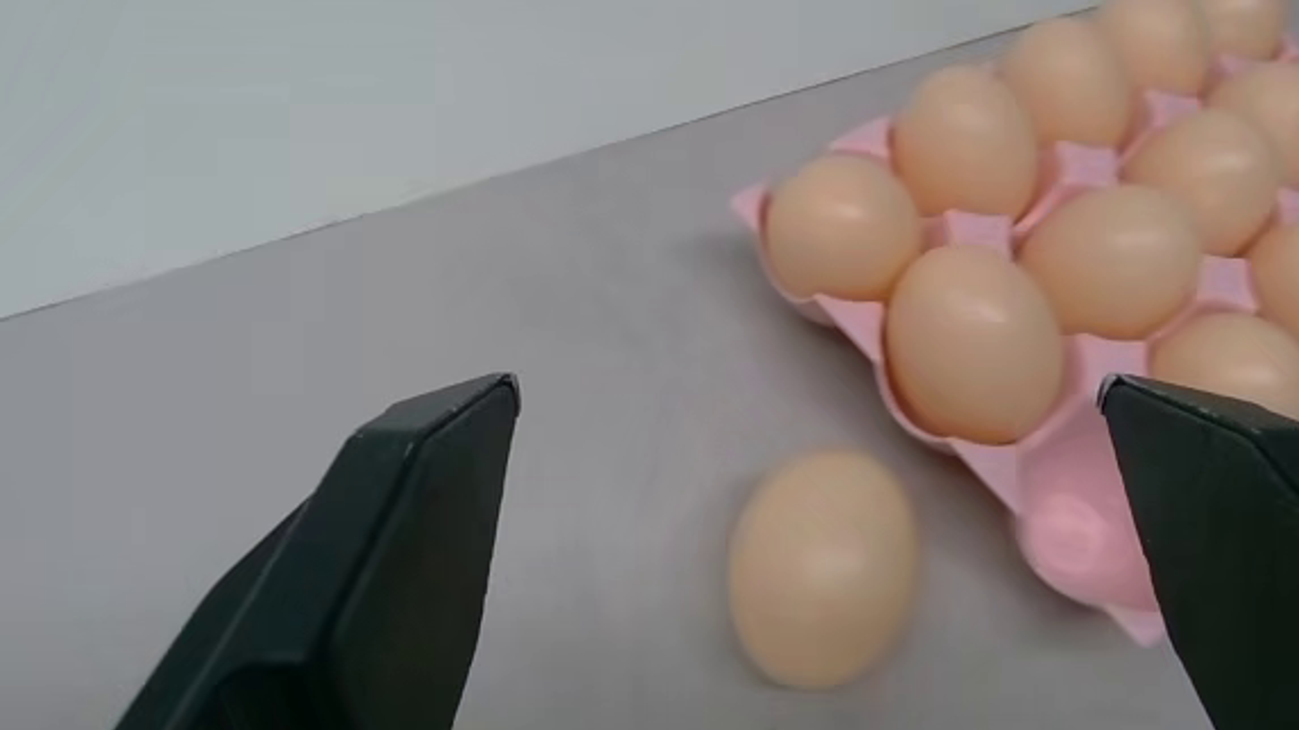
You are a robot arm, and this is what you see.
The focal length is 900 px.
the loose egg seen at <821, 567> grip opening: 3.7 cm
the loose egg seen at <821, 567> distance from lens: 16.4 cm
